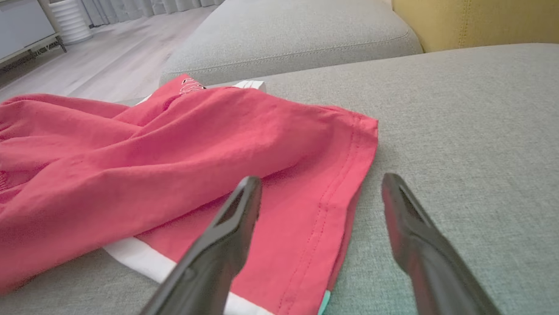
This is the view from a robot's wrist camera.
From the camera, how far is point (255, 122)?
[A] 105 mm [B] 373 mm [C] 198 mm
C
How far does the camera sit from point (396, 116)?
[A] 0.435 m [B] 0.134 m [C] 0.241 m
C
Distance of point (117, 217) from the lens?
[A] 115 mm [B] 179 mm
B
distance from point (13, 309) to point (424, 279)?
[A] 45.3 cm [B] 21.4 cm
B
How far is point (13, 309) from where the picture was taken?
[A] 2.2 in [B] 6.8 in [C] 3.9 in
B
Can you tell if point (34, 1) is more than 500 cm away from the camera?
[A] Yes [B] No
B
